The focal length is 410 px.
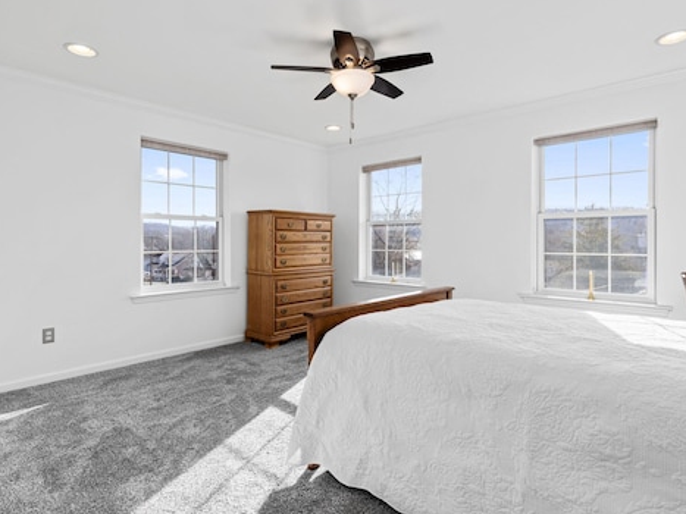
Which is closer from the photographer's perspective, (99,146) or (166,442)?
(166,442)

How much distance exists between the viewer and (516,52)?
8.83 feet

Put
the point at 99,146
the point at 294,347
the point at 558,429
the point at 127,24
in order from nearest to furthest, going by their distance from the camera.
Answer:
the point at 558,429
the point at 127,24
the point at 99,146
the point at 294,347

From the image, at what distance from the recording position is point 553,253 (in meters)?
3.75

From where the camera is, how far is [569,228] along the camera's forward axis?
144 inches

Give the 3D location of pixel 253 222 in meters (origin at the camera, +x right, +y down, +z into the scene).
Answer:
(-0.98, -0.39, 4.65)

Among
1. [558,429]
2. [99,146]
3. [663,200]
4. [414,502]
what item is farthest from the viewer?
[99,146]

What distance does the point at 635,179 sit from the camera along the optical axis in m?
3.30

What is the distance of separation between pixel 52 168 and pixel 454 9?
3214 millimetres

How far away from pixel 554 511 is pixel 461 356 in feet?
1.85

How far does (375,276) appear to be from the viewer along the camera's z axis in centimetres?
521

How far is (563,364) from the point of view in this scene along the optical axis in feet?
4.62

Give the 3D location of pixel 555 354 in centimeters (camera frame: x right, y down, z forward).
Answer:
(79, 36, 150)

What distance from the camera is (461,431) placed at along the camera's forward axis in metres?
1.53

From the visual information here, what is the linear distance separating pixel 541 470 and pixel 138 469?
1868 millimetres

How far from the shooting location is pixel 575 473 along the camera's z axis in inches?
49.6

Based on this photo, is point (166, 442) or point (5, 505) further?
point (166, 442)

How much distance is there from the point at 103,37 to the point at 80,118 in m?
1.15

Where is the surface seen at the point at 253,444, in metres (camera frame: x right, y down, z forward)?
(-0.49, 1.04, 2.35)

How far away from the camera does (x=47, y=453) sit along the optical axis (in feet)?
7.51

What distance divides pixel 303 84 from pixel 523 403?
9.31 ft

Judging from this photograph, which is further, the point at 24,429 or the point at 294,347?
the point at 294,347

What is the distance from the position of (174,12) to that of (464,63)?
6.20ft
